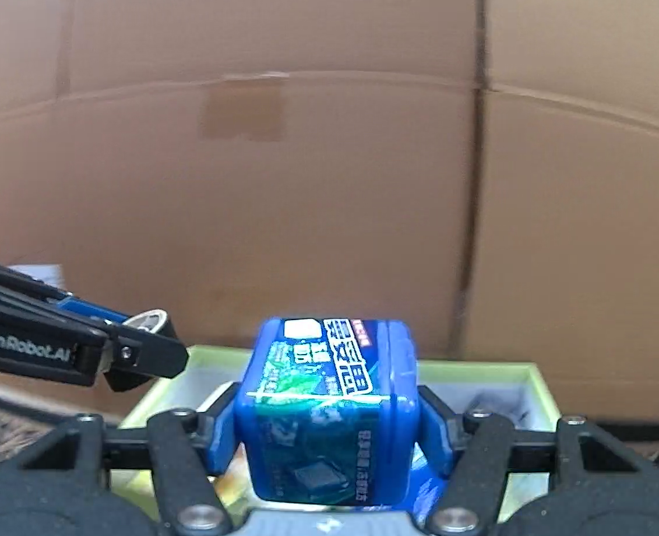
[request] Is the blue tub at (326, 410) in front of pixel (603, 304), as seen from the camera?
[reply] Yep.
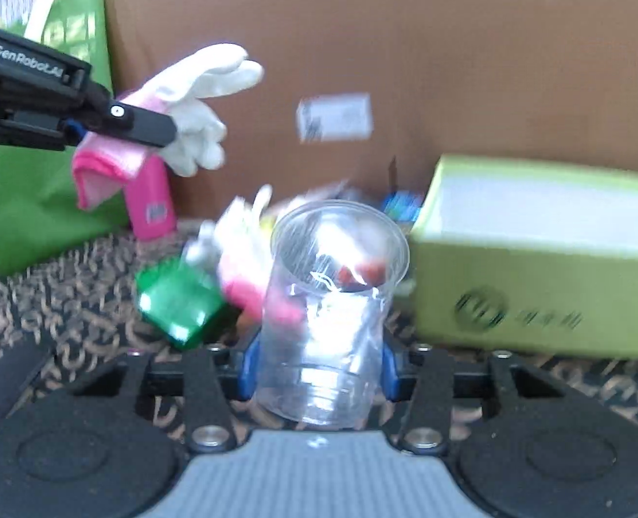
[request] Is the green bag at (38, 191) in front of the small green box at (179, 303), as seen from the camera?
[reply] Nope.
